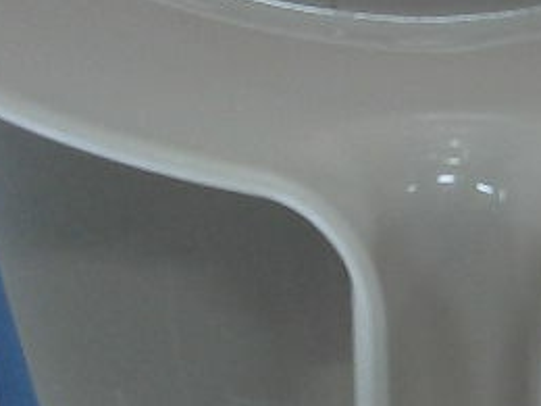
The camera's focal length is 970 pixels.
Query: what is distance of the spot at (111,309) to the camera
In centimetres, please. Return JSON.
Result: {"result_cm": 21.3}
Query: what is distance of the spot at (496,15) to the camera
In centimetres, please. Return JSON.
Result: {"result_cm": 18.2}
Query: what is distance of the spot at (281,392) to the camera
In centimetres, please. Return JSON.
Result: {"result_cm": 21.8}
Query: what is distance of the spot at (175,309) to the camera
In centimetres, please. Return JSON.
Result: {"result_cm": 21.2}
